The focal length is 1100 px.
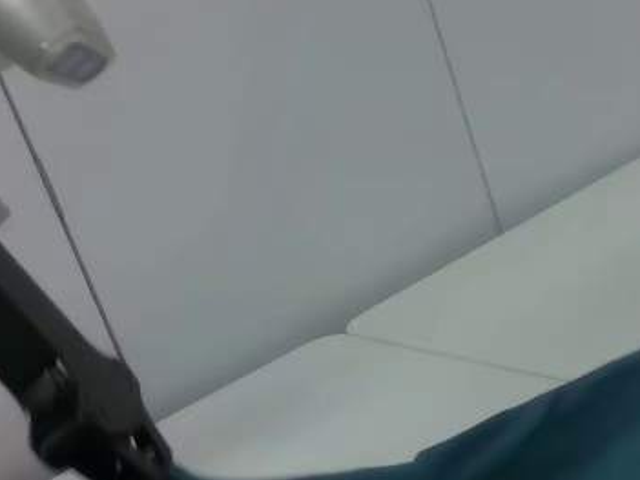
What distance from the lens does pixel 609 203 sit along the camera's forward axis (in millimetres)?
1028

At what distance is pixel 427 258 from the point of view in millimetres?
1046

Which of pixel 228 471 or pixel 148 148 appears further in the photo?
pixel 148 148

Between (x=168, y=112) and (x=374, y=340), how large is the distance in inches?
10.07

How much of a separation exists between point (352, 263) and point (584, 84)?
31.5 centimetres

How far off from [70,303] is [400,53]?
1.228 feet

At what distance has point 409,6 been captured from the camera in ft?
3.352

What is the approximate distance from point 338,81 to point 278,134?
0.076 meters

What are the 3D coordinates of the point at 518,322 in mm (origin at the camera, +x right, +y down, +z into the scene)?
(150, 62, 831)

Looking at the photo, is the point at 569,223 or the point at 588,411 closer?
the point at 588,411

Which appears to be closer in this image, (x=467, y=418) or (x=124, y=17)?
(x=467, y=418)

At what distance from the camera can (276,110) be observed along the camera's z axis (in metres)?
0.969

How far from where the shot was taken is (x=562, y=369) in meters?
0.721

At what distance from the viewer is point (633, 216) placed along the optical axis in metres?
0.969

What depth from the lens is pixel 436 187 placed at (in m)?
1.046

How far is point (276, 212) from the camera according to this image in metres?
0.974

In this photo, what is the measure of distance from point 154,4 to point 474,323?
369 mm

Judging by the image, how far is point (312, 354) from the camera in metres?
0.925

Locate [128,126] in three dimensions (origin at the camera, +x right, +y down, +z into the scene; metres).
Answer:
(-0.157, -0.093, 0.915)

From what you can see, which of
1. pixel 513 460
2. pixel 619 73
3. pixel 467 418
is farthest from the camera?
pixel 619 73

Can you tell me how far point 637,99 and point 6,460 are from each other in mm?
709

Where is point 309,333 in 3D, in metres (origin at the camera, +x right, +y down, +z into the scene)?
(-0.010, 0.084, 0.992)

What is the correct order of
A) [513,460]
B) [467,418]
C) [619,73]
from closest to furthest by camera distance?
1. [513,460]
2. [467,418]
3. [619,73]
